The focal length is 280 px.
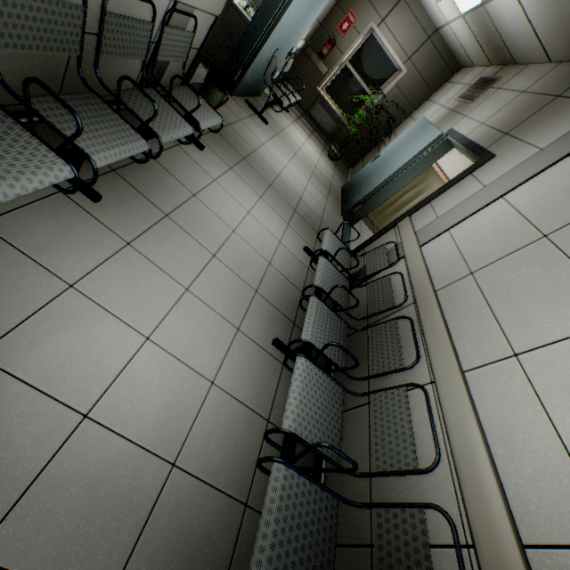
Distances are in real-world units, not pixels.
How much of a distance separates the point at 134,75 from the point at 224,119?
6.08ft

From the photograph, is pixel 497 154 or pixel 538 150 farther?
pixel 497 154

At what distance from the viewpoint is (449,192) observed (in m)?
3.27

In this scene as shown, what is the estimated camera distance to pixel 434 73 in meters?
6.79

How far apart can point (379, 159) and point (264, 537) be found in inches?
244

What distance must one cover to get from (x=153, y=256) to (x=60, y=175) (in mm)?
773

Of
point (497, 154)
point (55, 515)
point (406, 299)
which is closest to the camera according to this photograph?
point (55, 515)

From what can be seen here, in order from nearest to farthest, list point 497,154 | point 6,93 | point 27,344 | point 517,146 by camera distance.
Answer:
point 27,344 < point 6,93 < point 517,146 < point 497,154

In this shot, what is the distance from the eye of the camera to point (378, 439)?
1.72m

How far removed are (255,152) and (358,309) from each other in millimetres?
2874

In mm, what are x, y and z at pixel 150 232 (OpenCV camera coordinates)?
(-1024, -395, 2162)

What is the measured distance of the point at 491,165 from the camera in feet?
9.87

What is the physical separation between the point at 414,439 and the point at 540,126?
10.6 ft

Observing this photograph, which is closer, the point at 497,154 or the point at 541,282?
the point at 541,282

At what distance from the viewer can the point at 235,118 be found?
448cm

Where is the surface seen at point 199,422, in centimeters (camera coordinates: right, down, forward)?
(-51, 81, 168)

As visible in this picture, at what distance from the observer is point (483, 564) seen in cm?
111

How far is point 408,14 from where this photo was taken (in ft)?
20.7

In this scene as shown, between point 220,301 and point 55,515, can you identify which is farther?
point 220,301

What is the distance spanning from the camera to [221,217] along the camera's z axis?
288 centimetres

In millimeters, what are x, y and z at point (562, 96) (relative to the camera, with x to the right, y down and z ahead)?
(2797, -1899, 2873)

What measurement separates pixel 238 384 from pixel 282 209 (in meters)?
2.63

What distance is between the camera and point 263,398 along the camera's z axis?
6.85 feet
